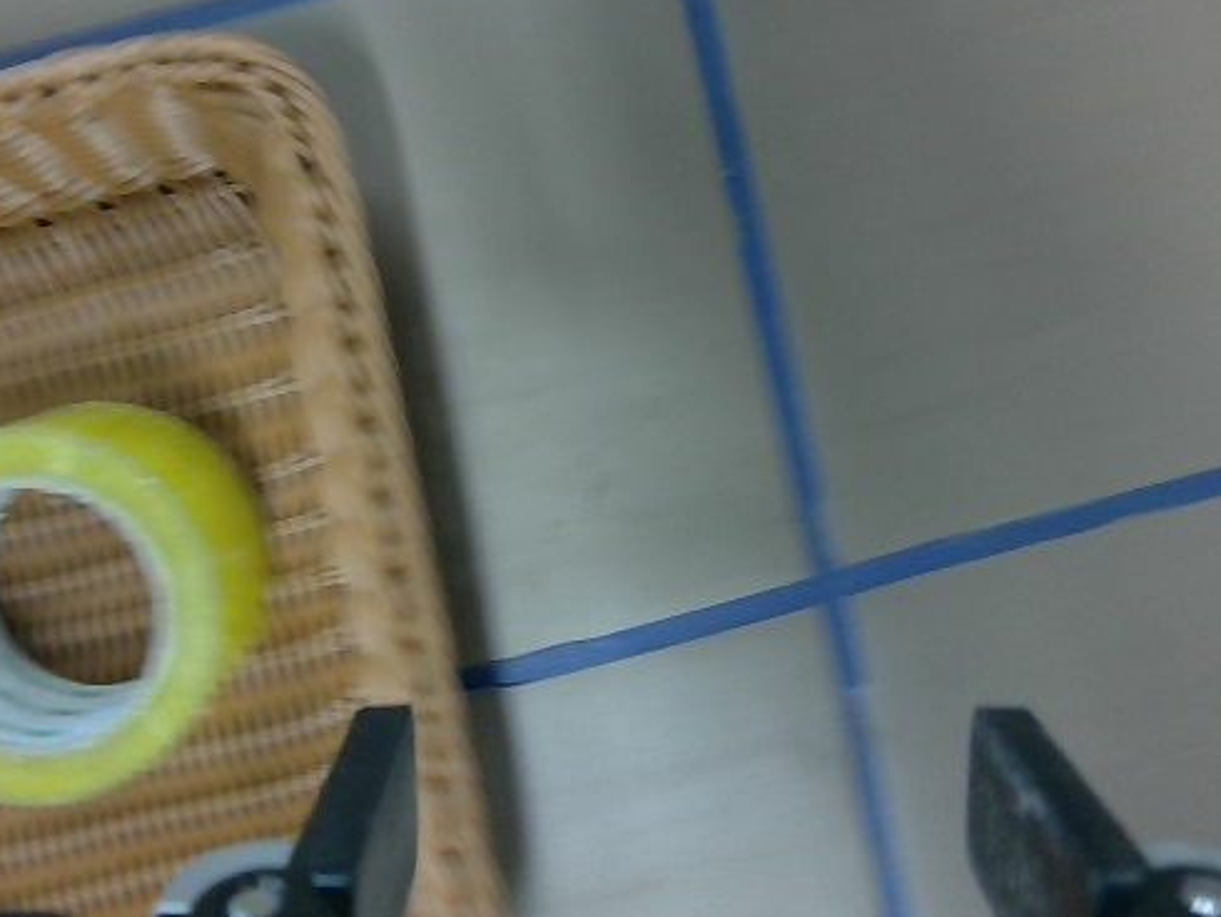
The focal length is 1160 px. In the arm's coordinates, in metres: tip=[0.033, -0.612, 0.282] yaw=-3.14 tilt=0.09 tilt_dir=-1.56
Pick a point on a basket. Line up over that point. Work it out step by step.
Basket: at (123, 223)
Going straight down, the gripper lands at: (640, 488)
Offset right in the picture ≈ -0.172 m
Offset up in the picture ≈ 0.094 m
Picture right, in the arm's axes = (cos(yaw), sin(yaw)) = (cos(-3.14), sin(-3.14)) = (-1.000, -0.002)
Picture up, in the arm's axes = (-sin(yaw), cos(yaw)) = (0.002, -1.000)
Move = offset right × picture right + offset up × picture up = -0.172 × (-1.000, -0.002) + 0.094 × (0.002, -1.000) = (0.172, -0.094) m
Target = tip + move = (0.033, -0.612) + (0.172, -0.094) = (0.205, -0.706) m
Distance to move = √(0.172² + (-0.094)²) = 0.196 m
Already lined up (within 0.02 m)? 0.196 ≥ 0.02, so no
